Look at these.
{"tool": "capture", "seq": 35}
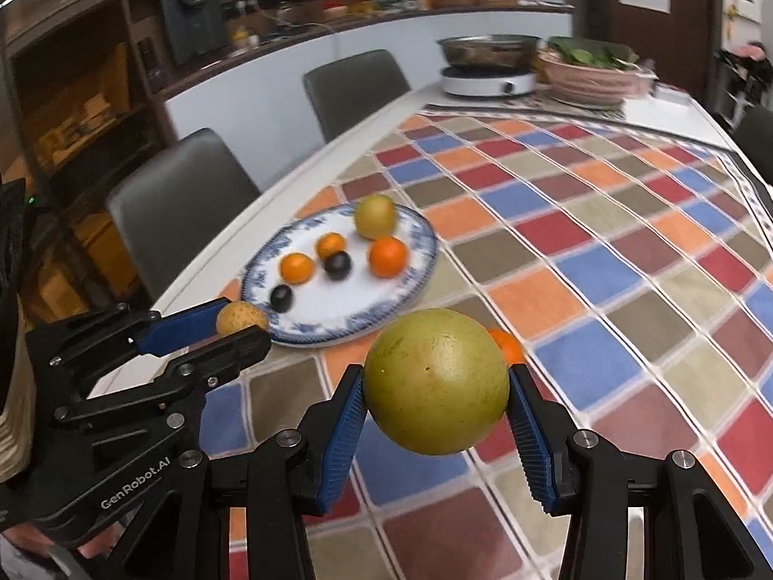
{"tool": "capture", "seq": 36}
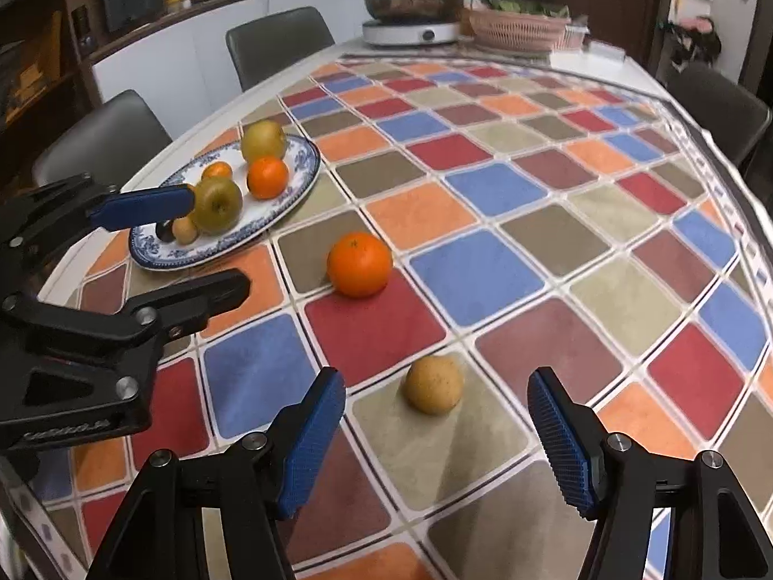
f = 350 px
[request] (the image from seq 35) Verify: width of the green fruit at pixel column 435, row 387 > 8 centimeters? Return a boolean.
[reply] false
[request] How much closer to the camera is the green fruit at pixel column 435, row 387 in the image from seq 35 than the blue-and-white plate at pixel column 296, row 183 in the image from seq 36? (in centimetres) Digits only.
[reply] 18.9
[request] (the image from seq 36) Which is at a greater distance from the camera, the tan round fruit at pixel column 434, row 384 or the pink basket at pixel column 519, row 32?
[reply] pink basket
